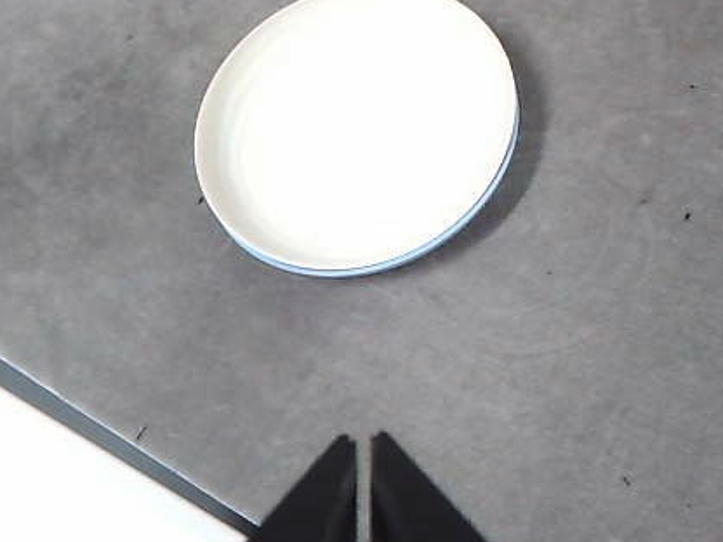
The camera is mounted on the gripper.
the blue plate at x=485, y=197 depth estimate: 43.6 cm
true distance the blue plate at x=485, y=197 to the spot at x=46, y=447: 29.9 cm
more distant of the spot at x=46, y=447 / the spot at x=378, y=518: The spot at x=46, y=447
sensor-to-spot at x=68, y=204 distance: 55.3 cm
the spot at x=218, y=464 distance to camera: 43.7 cm
